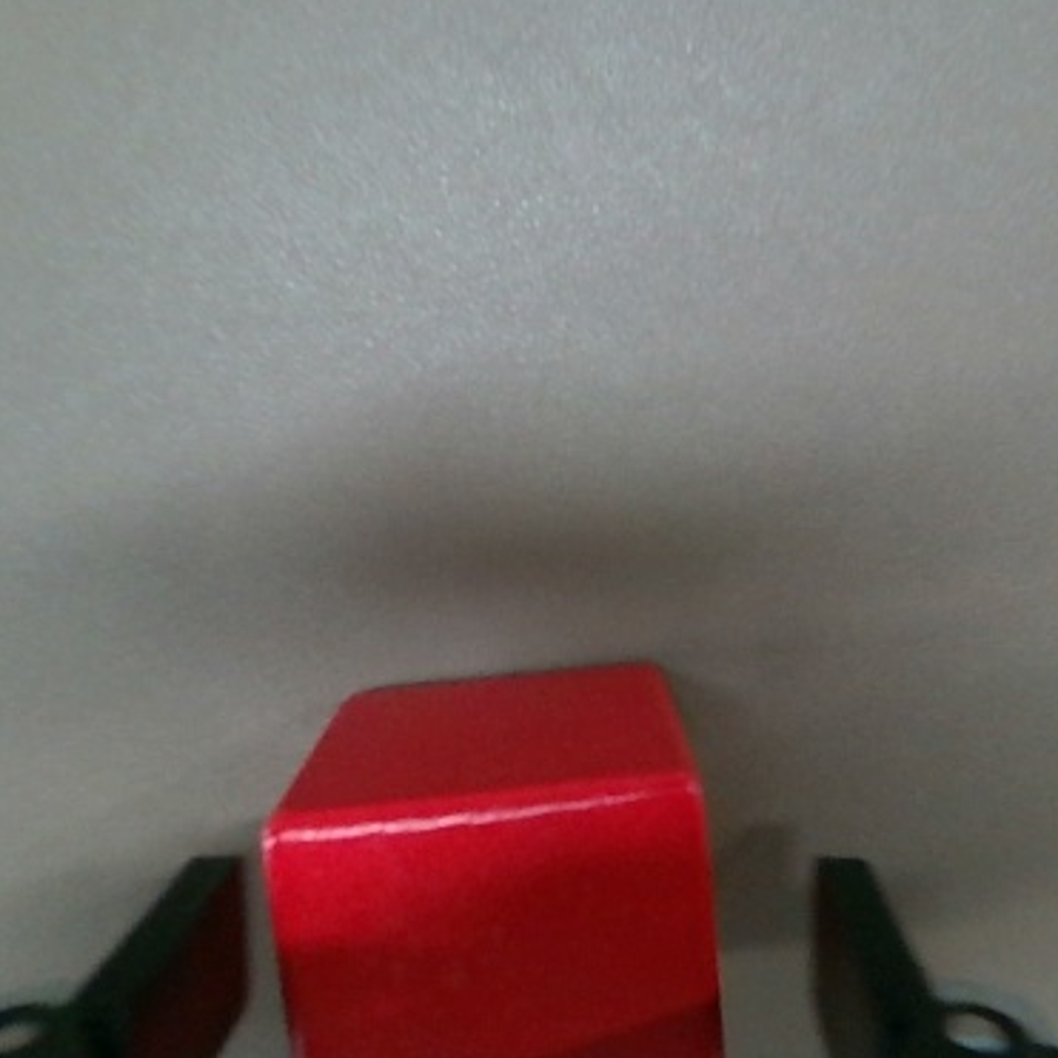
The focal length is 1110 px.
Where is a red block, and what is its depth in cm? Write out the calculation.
Position in the image: (486, 842)
Edges: (279, 944), (710, 903)
Apparent size = √((710 - 279)² + (944 - 903)²) = 433 px
Physical size ≈ 4.7 cm
Depth = focal length × physical size / apparent size = 1110 × 4.7 / 433 = 12.0 cm
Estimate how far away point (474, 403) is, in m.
0.165
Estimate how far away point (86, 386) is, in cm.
16.3
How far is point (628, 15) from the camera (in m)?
0.161
